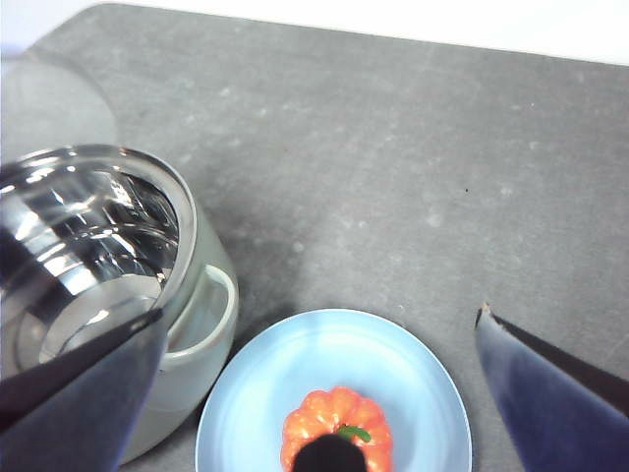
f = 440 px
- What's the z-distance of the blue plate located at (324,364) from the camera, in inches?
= 15.0
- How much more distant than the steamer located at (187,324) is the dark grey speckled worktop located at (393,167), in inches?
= 8.9
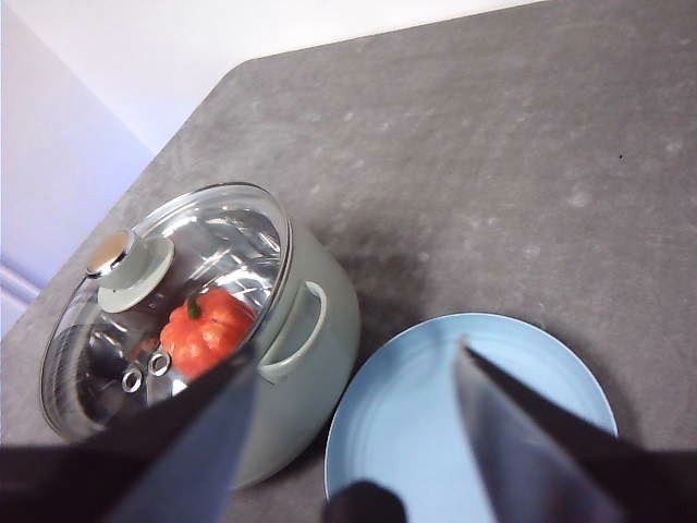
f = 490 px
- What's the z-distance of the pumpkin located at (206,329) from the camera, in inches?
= 15.8
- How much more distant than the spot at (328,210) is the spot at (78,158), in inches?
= 28.5
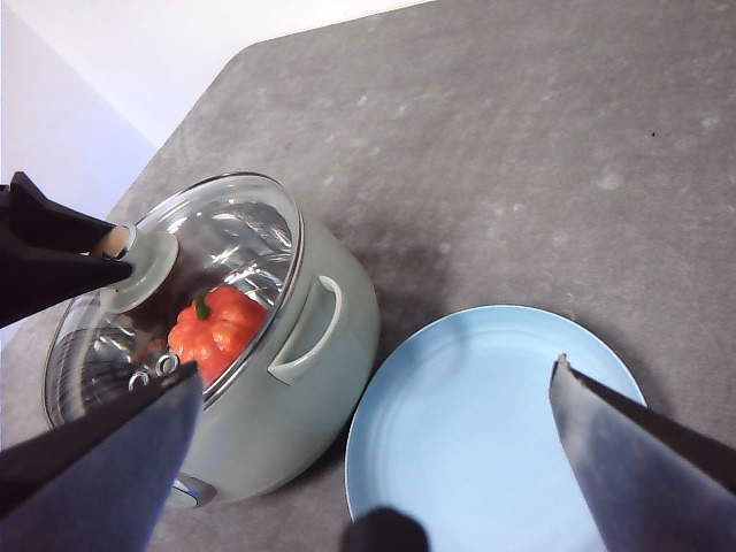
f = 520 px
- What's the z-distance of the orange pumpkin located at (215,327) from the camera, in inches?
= 15.8
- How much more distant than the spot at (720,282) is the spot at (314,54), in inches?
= 20.0
